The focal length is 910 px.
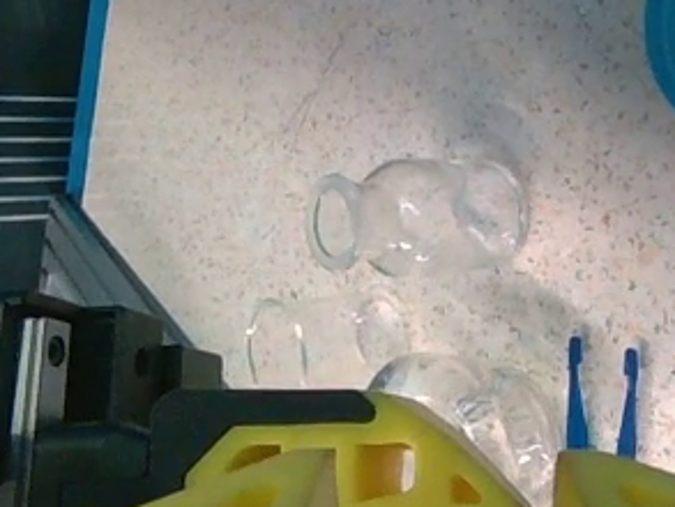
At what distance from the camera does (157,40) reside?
62.1cm

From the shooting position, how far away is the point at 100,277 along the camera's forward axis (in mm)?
718

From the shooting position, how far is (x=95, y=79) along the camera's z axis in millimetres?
777

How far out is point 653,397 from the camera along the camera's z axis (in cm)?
30.7

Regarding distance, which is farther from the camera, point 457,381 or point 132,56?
point 132,56

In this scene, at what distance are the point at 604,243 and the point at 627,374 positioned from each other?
47 mm

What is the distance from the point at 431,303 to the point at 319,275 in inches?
3.57

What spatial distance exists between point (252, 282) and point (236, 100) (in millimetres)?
107

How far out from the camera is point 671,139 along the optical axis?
0.955 feet

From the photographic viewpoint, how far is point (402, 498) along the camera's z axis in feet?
0.549

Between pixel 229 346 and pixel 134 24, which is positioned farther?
pixel 134 24

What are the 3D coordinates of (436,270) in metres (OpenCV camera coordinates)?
(0.044, 0.007, 0.395)

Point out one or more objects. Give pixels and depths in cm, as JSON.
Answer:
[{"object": "flask", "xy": [418, 215], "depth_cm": 32.9}]

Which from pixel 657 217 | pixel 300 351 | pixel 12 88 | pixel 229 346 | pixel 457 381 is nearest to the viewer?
pixel 657 217

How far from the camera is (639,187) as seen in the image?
30.4 cm

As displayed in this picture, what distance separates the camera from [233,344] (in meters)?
0.555

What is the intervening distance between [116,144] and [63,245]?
14.1 centimetres

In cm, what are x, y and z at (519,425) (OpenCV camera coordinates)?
(7.1, 6.6, 35.2)
